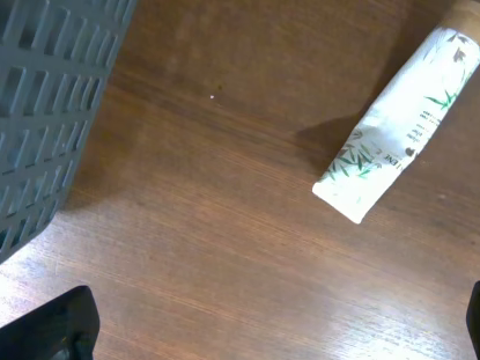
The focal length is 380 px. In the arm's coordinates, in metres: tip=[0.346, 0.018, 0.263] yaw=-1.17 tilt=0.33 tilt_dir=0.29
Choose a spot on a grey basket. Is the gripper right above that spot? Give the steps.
Grey basket: pixel (21, 22)
Going straight down, the gripper lands at: (274, 171)
Error right in the image ≈ -0.121 m
Error up in the image ≈ 0.093 m
Image right, in the arm's axes = (cos(yaw), sin(yaw)) = (cos(-1.17), sin(-1.17)) = (0.390, -0.921)
Image up, in the arm's axes = (-sin(yaw), cos(yaw)) = (0.921, 0.390)
Move = error right · image right + error up · image up = -0.121 · (0.390, -0.921) + 0.093 · (0.921, 0.390) = (0.038, 0.148) m
Target = tip + move = (0.346, 0.018) + (0.038, 0.148) = (0.384, 0.166) m
Length of the move = √(0.038² + 0.148²) = 0.153 m
Lined up (within 0.02 m)? 0.153 ≥ 0.02, so no
